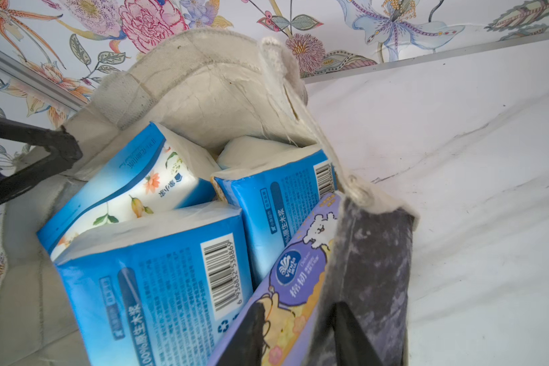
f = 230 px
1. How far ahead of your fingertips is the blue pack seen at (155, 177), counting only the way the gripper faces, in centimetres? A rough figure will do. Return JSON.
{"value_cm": 10}
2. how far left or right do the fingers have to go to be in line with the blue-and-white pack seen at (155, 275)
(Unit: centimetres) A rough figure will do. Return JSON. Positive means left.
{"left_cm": 8}
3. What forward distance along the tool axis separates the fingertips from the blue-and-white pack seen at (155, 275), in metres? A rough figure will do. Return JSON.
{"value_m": 0.03}
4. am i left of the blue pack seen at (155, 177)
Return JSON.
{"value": false}
